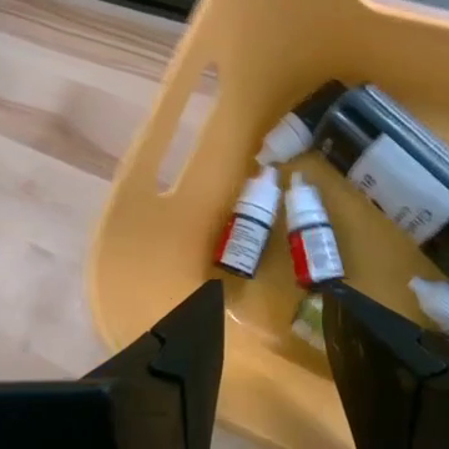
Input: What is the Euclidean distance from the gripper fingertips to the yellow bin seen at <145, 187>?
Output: Looks like 4.9 centimetres.
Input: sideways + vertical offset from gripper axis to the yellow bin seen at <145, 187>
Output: Move the gripper 3.8 centimetres left and 2.5 centimetres up.
